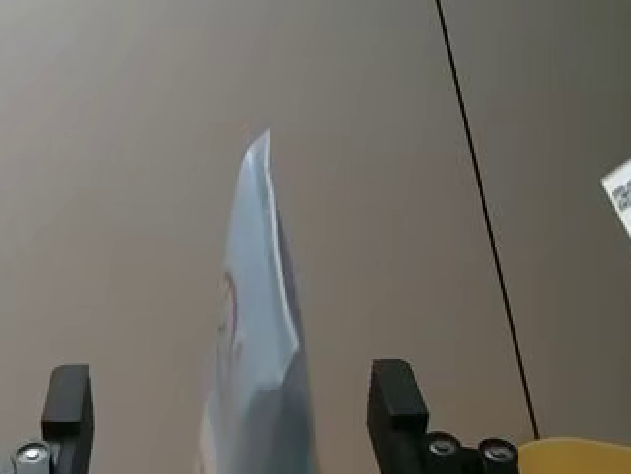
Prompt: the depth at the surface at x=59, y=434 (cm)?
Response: About 15.8 cm from the camera.

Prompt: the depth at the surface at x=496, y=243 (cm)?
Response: About 62.7 cm from the camera.

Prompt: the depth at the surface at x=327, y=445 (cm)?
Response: About 53.2 cm from the camera.

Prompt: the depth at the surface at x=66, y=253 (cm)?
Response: About 43.6 cm from the camera.

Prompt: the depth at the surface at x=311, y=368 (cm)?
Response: About 52.7 cm from the camera.

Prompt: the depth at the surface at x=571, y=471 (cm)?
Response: About 62.3 cm from the camera.

